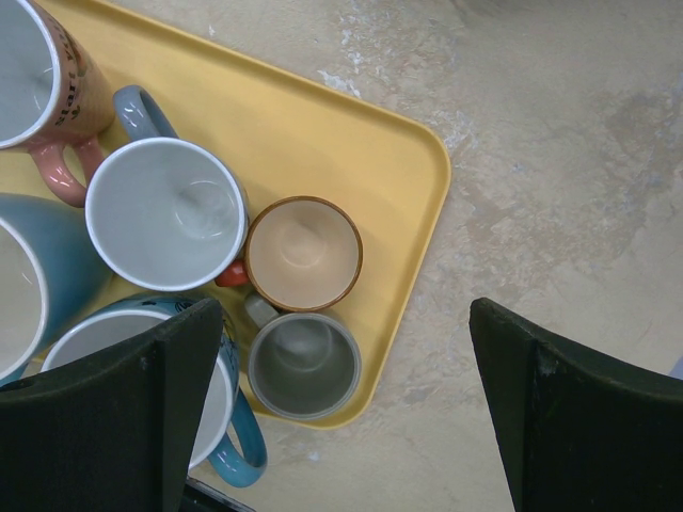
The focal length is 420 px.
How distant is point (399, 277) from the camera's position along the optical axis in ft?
0.971

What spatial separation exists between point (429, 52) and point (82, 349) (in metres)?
0.262

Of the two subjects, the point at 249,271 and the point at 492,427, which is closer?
the point at 249,271

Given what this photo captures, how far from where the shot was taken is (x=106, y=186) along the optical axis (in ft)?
0.604

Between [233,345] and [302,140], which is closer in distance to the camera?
[233,345]

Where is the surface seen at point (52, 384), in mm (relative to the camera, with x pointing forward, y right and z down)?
(75, -54, 22)

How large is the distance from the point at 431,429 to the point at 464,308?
9.9 cm

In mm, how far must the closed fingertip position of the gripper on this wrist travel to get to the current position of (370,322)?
153

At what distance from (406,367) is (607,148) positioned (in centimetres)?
21.9

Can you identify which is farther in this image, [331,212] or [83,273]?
[331,212]

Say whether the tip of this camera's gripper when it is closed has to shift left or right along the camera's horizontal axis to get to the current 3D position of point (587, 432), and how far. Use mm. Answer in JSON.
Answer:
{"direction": "right", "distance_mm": 46}

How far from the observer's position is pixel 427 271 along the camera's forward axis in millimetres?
302

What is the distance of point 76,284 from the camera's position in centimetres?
19.1

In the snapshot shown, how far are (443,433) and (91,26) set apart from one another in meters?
0.365

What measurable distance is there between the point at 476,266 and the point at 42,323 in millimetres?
259

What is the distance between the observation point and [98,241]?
184 mm

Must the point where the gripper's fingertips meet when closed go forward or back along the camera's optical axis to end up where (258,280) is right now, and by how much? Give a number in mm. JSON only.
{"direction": "forward", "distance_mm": 82}

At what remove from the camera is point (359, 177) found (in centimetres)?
28.1

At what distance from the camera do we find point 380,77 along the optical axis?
0.274 m

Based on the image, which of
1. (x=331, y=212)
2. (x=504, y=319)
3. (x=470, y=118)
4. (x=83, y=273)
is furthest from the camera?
(x=470, y=118)

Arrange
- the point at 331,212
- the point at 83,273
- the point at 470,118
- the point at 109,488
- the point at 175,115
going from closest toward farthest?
the point at 109,488 → the point at 83,273 → the point at 331,212 → the point at 175,115 → the point at 470,118

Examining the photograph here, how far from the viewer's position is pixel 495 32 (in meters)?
0.279

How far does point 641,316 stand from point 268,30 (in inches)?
13.76

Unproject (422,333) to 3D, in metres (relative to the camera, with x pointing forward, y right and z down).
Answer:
(0.310, 0.054, 0.053)

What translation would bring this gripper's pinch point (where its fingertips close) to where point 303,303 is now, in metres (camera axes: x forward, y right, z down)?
(0.089, -0.024, 0.008)

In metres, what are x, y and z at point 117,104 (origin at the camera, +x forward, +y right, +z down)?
(0.194, -0.108, -0.074)

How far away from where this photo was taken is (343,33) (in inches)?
10.48
